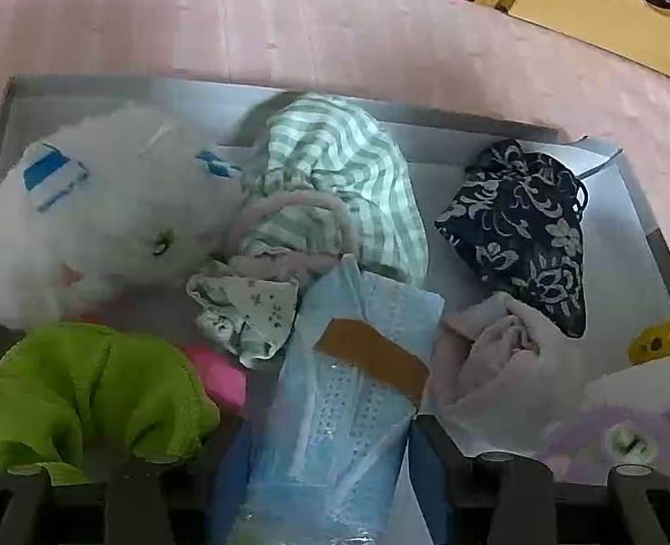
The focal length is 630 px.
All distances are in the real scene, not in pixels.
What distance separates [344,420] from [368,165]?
92 mm

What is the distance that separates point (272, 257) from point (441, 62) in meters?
0.209

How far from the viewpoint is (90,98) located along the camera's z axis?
0.694 feet

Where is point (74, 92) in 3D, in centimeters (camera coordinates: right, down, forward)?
(-9.5, -6.6, 20.7)

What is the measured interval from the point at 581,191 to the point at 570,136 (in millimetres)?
78

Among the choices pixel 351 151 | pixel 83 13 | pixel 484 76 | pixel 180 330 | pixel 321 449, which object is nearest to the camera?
pixel 321 449

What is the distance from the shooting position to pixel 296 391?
156 millimetres

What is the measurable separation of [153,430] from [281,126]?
111 mm

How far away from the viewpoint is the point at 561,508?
8.7cm

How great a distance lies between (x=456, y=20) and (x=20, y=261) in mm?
312

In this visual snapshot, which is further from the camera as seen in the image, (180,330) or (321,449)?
(180,330)

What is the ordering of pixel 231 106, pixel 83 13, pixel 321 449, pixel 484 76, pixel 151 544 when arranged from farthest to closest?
pixel 484 76 → pixel 83 13 → pixel 231 106 → pixel 321 449 → pixel 151 544

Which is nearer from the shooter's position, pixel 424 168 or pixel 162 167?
pixel 162 167

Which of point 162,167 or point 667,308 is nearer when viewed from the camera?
point 162,167

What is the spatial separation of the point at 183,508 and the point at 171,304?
0.090m

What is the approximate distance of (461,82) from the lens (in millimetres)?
335

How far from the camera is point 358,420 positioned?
0.152 meters

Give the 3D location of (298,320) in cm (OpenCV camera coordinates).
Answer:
(-1.0, 1.3, 17.2)

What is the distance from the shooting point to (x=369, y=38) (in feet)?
1.064

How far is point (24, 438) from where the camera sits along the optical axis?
0.123m

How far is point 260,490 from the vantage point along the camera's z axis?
140 mm

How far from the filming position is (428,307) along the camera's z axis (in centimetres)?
17.5

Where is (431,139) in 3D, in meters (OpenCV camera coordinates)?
(0.043, -0.059, 0.273)
